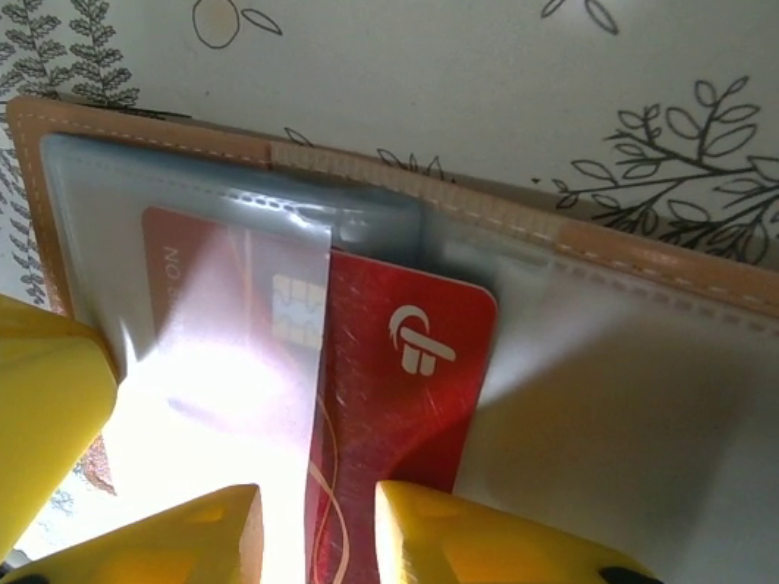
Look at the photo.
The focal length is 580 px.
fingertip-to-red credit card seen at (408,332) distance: 3.5 centimetres.
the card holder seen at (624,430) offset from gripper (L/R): 3.9 centimetres right.
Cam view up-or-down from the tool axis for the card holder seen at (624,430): Up.
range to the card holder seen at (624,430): 7.3 centimetres.
